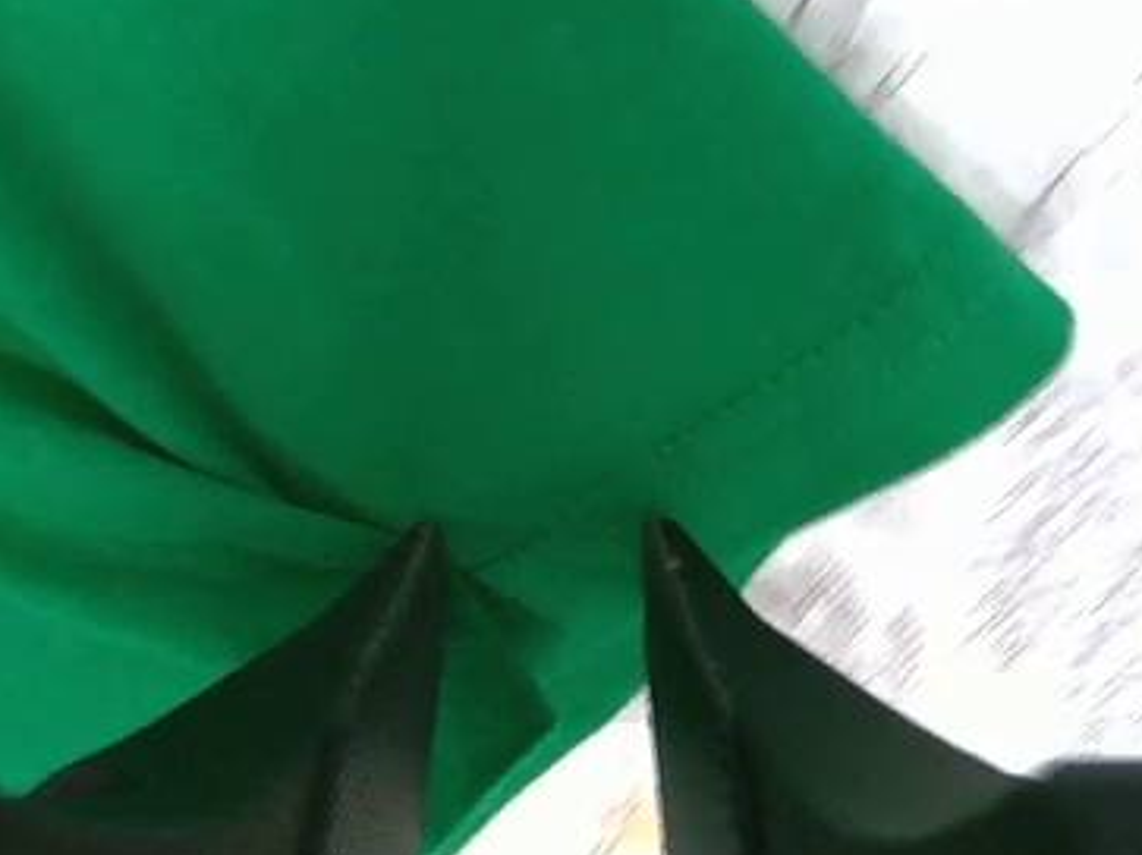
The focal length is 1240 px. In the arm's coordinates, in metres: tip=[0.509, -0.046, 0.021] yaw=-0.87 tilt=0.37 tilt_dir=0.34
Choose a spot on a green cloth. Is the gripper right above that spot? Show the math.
Green cloth: pixel (149, 149)
Where the gripper would land: (537, 532)
Error right in the picture ≈ -0.040 m
Error up in the picture ≈ 0.049 m
Picture right, in the arm's axes = (cos(yaw), sin(yaw)) = (cos(-0.87), sin(-0.87)) = (0.645, -0.764)
Picture up, in the arm's axes = (-sin(yaw), cos(yaw)) = (0.764, 0.645)
Move = error right × picture right + error up × picture up = -0.040 × (0.645, -0.764) + 0.049 × (0.764, 0.645) = (0.012, 0.062) m
Target = tip + move = (0.509, -0.046) + (0.012, 0.062) = (0.521, 0.016) m
Distance to move = √(0.012² + 0.062²) = 0.063 m
Lined up (within 0.02 m)? 0.063 ≥ 0.02, so no
